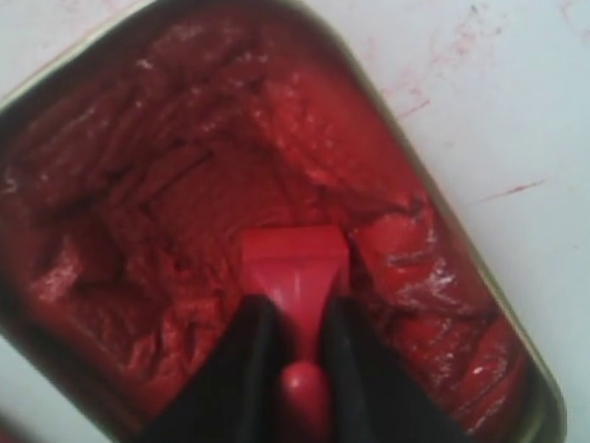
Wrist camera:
Q1. Does the camera see the spot at x=413, y=439 from a shorter distance than the spot at x=319, y=63? Answer yes or no.
A1. yes

Q2. Give me the depth of the spot at x=82, y=8. In centimeters, please.
A2. It's roughly 11.1 cm from the lens.

Q3. What's the camera depth reading for the spot at x=73, y=69 (centimeters)?
A3. Depth: 10.5 cm.

Q4. What's the distance to the spot at x=436, y=334 from the camera position (centimeters)?
A4. 12.9 cm or so.

Q5. Say how far the spot at x=82, y=8 is from the spot at x=436, y=334. In centimeters, please.
A5. Around 9.2 cm, point to point.

Q6. Need depth of the spot at x=322, y=321 from the camera. In centimeters, please.
A6. Maybe 11.3 cm.

Q7. Quick check: how far is the spot at x=413, y=439 from the spot at x=73, y=69 (centimeters)?
A7. Close to 7.8 cm.

